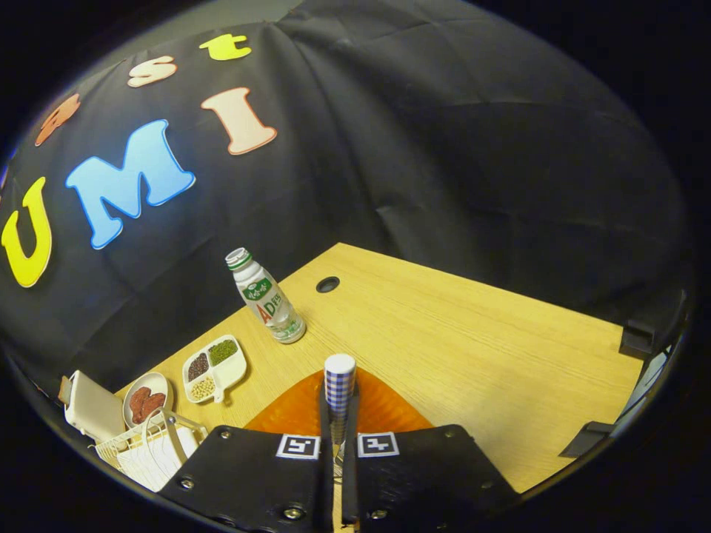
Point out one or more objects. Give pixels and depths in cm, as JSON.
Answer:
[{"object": "wood table", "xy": [492, 355], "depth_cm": 24.2}, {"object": "spoon", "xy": [340, 381], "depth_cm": 8.9}]

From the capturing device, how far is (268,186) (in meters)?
0.690

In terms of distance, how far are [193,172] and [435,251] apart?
888 mm

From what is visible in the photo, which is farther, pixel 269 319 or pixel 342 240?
pixel 342 240

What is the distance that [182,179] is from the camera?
513mm

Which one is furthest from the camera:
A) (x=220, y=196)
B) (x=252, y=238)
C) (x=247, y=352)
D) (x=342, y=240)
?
(x=342, y=240)

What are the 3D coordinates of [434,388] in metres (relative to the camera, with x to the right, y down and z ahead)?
(0.093, 0.159, 0.236)

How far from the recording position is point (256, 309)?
353 mm

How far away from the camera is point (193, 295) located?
57.2 centimetres

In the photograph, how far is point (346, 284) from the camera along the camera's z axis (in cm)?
51.6

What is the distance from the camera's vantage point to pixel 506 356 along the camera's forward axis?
23.0 centimetres

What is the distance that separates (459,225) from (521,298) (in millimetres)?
540

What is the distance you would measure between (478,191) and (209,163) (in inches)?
31.88

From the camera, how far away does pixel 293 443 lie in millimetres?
58

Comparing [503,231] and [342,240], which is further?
[342,240]

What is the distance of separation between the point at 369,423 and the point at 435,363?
219 mm

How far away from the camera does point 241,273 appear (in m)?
0.327

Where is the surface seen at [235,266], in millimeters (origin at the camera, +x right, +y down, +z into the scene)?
(-173, -2, 323)
